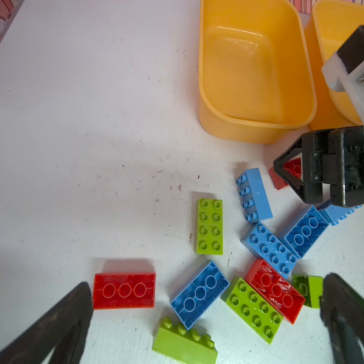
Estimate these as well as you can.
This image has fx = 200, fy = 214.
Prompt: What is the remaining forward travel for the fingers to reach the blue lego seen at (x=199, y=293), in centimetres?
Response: Looks like 9.1 centimetres.

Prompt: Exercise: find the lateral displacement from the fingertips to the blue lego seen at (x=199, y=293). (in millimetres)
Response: Probably 12 millimetres right.

